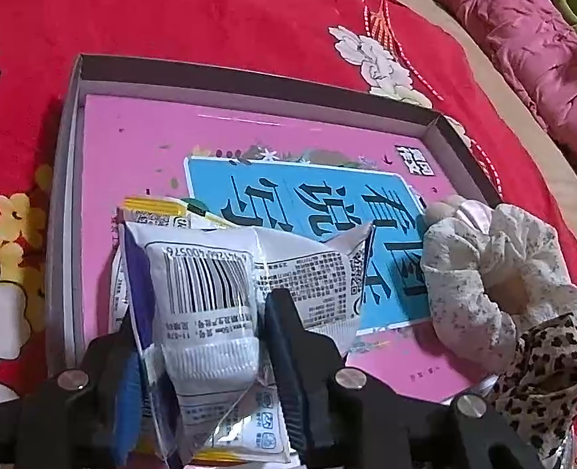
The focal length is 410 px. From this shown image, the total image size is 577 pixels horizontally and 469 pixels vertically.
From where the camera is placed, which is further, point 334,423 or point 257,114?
point 257,114

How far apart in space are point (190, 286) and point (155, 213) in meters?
0.099

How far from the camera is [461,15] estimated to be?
85.2 centimetres

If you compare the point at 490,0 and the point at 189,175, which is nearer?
the point at 189,175

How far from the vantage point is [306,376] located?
0.284 ft

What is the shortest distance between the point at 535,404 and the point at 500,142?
41.3 centimetres

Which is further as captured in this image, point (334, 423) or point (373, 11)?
point (373, 11)

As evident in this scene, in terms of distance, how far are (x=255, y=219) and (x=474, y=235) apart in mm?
128

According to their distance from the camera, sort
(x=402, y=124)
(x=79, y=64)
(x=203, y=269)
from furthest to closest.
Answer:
(x=402, y=124), (x=79, y=64), (x=203, y=269)

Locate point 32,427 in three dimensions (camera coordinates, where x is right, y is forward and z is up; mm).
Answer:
(-45, 59, -37)

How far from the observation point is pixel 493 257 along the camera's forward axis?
210 millimetres

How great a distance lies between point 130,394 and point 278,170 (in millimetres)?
186

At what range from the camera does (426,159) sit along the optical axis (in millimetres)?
340

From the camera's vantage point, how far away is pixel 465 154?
0.327 m

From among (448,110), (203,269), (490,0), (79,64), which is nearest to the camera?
(203,269)

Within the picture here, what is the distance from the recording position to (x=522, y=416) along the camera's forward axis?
0.128m

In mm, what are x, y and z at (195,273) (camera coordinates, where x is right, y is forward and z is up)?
(-23, 98, -10)

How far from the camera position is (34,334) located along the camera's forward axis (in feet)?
0.433

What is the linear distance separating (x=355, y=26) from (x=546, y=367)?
44.0 cm

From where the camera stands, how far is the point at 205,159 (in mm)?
229

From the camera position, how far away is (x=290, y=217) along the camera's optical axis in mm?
230

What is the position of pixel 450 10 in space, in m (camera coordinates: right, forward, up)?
(0.442, 0.875, 0.549)

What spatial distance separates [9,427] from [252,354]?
0.203 ft
